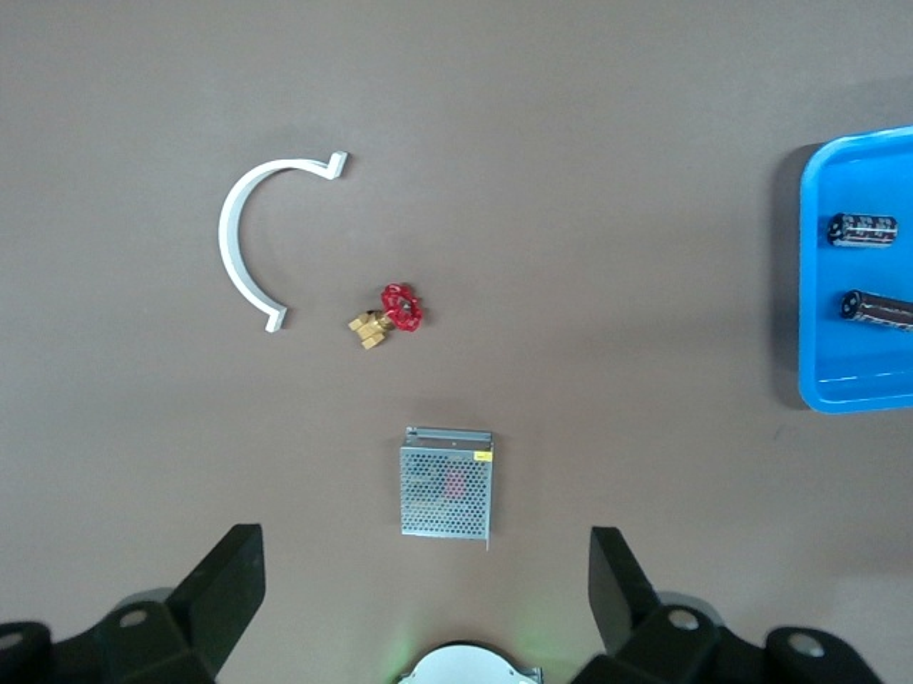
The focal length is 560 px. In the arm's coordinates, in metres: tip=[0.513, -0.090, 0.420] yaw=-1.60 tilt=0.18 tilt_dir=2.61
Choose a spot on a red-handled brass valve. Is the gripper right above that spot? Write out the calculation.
Red-handled brass valve: at (401, 312)
Where the gripper would land: (486, 306)
Error right in the image ≈ -0.081 m
Error up in the image ≈ 0.003 m
Image right, in the arm's axes = (cos(yaw), sin(yaw)) = (cos(-1.60), sin(-1.60)) = (-0.029, -1.000)
Image up, in the arm's axes = (-sin(yaw), cos(yaw)) = (1.000, -0.029)
Move = error right * image right + error up * image up = -0.081 * (-0.029, -1.000) + 0.003 * (1.000, -0.029) = (0.005, 0.081) m
Goal = tip + move = (0.513, -0.090) + (0.005, 0.081) = (0.518, -0.009) m
Length of the move = sqrt(0.005^2 + 0.081^2) = 0.081 m
Lined up (within 0.02 m)? 0.081 >= 0.02, so no
